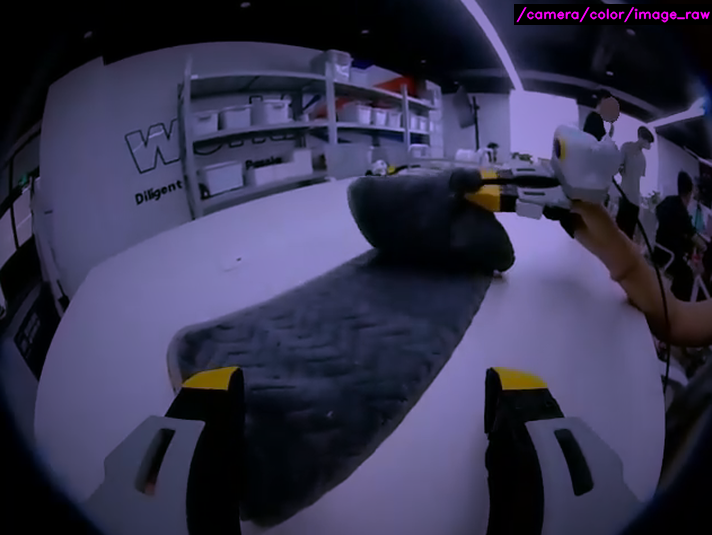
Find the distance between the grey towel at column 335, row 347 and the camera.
about 18.1 centimetres
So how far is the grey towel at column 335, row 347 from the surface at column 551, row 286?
about 26.9 centimetres
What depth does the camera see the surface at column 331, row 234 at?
about 43.5 centimetres
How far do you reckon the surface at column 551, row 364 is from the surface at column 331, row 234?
about 38.9 centimetres
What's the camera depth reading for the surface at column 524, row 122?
about 379.0 centimetres
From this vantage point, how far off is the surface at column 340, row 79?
about 215.3 centimetres
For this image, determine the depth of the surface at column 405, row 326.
about 19.8 centimetres
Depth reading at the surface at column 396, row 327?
about 19.7 centimetres
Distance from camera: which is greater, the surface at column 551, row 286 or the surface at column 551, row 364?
the surface at column 551, row 286
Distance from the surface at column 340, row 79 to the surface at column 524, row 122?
about 458.6 centimetres
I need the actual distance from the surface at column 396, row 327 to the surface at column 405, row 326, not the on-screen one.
about 0.8 centimetres
